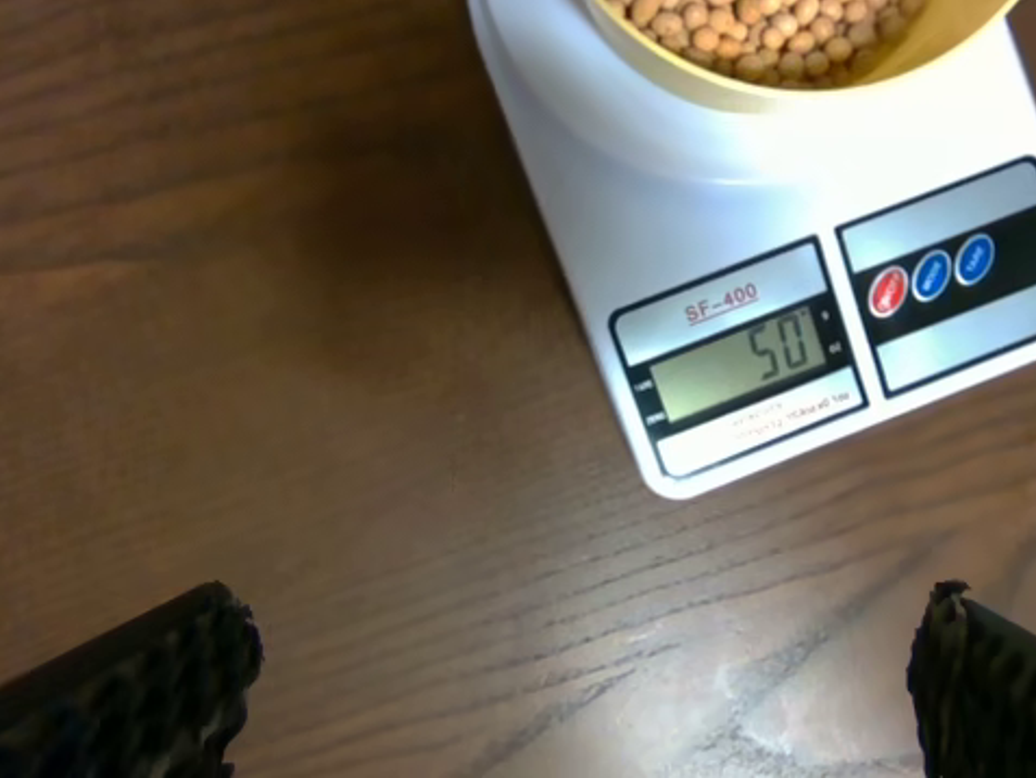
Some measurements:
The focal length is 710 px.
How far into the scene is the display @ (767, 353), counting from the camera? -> About 8.4 inches from the camera.
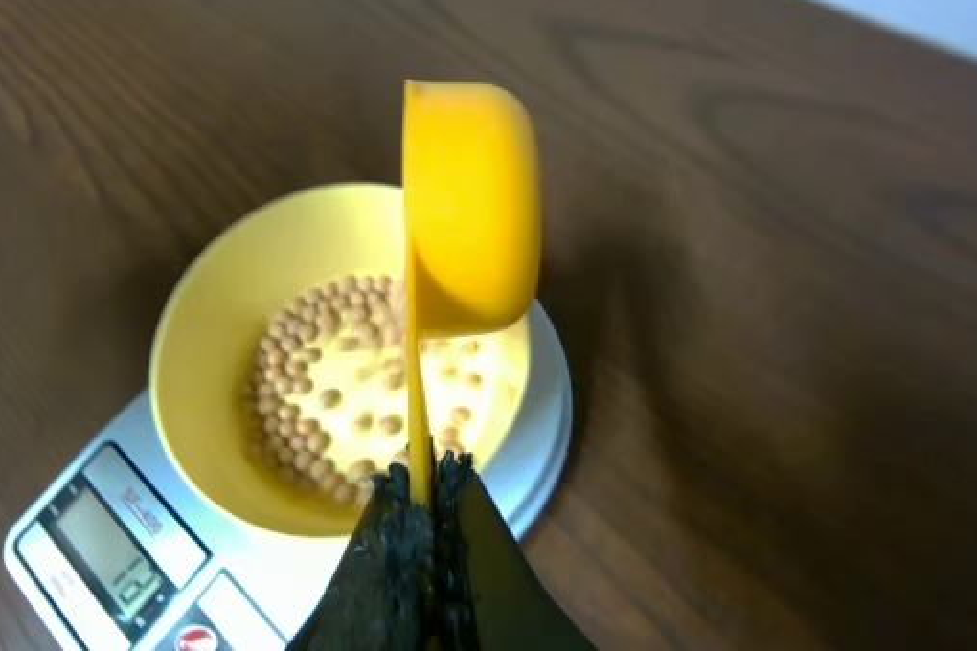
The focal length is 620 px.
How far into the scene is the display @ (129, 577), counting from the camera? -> About 9.0 inches from the camera.
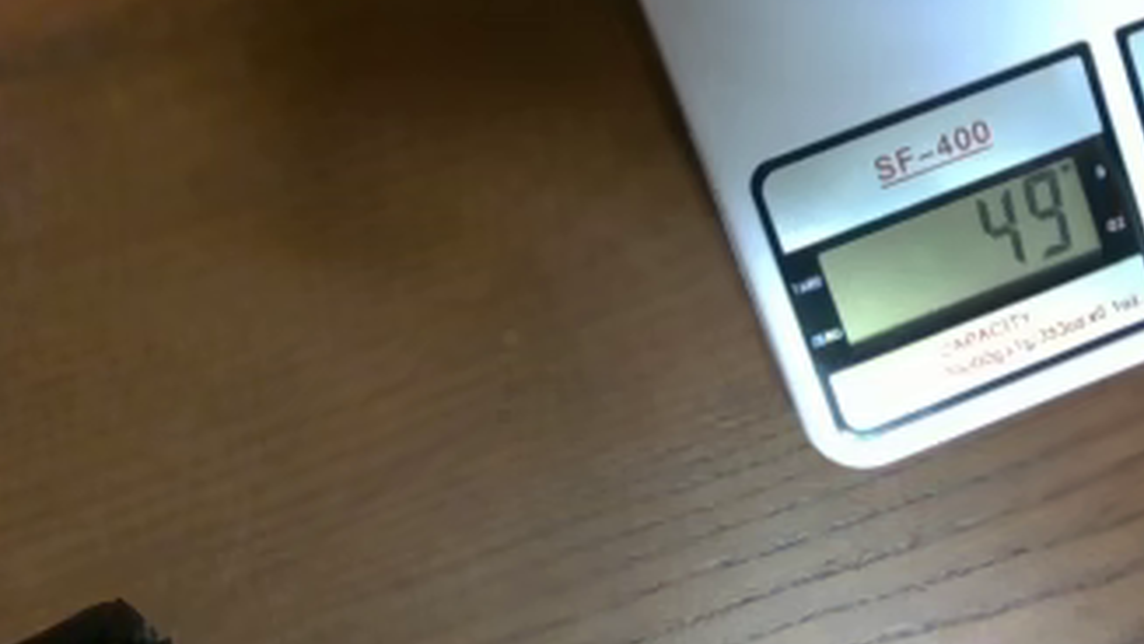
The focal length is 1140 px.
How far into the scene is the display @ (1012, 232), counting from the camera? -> About 8.4 inches from the camera.
